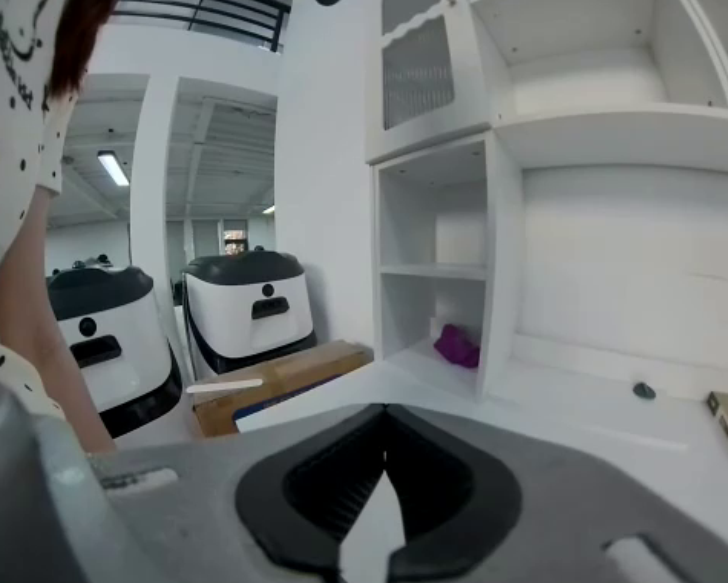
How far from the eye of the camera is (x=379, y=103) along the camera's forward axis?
0.442m

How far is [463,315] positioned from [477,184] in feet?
1.220

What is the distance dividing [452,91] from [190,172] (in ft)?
13.251

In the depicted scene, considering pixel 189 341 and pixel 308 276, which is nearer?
pixel 189 341

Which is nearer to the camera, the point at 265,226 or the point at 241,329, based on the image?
the point at 241,329

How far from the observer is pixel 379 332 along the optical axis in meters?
0.573

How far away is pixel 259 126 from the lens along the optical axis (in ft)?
7.164

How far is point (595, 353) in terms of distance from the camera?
0.371m

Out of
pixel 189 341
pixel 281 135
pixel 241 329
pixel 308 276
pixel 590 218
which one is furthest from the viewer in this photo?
pixel 281 135

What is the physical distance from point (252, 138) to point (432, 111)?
117.68 inches

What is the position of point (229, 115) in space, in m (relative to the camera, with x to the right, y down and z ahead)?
(-1.416, -1.759, 1.869)

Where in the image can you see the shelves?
(630, 126)

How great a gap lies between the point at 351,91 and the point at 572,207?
99.6 cm

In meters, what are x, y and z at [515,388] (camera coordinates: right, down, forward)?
(0.311, 0.207, 0.403)

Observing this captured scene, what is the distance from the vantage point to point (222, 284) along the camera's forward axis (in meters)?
0.818

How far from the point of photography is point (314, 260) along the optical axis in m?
1.252

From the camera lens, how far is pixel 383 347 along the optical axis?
581 mm

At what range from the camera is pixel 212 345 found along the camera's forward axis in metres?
0.830
